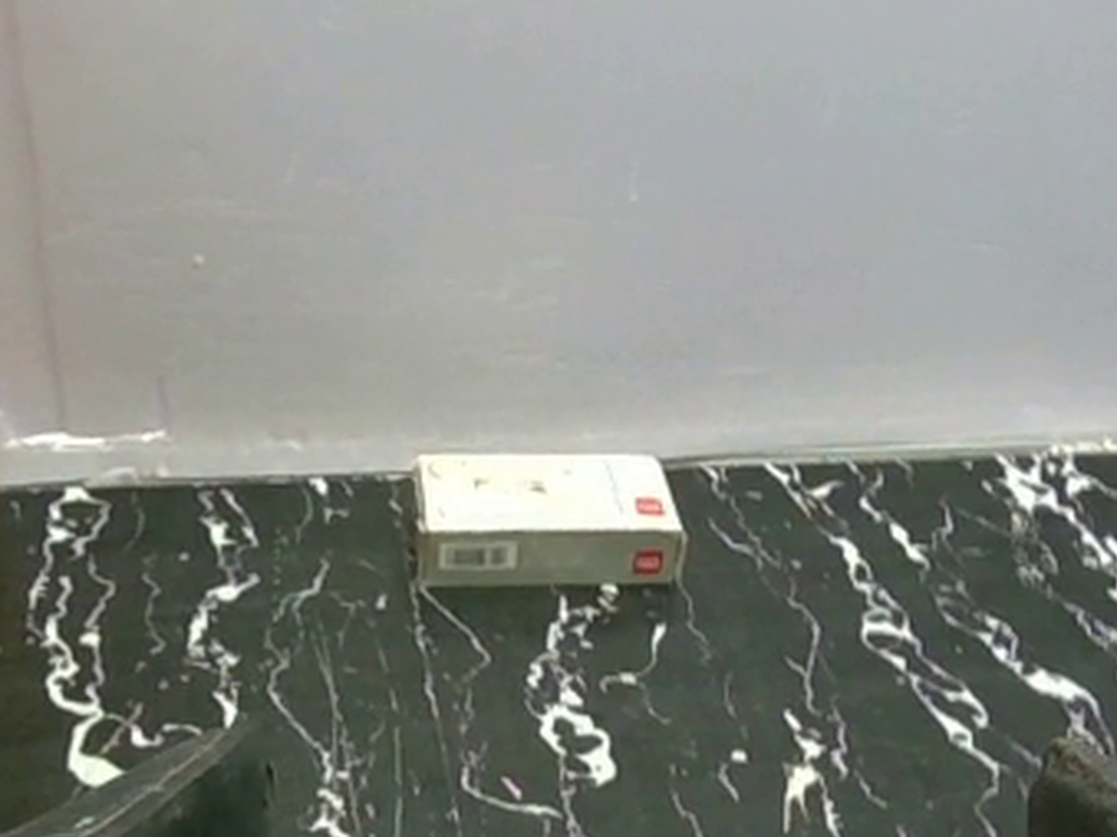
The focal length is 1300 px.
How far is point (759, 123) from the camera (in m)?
0.592
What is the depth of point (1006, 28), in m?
0.595
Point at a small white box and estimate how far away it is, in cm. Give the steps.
Position in the image: (502, 515)
Endpoints: (420, 520), (677, 520)
Apparent size = 677 - 420 = 257 px
Physical size ~ 11.0 cm
Distance = focal length * physical size / apparent size = 1300 * 11.0 / 257 = 55.6 cm
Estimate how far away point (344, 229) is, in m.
0.570
